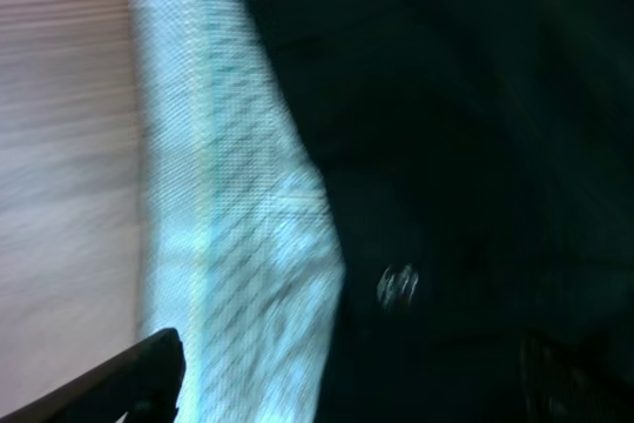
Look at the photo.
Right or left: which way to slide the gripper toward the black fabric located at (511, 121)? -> right
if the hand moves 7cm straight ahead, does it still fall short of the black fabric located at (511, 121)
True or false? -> True.
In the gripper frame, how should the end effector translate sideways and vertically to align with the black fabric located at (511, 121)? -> 7.5cm to the right and 3.2cm up.
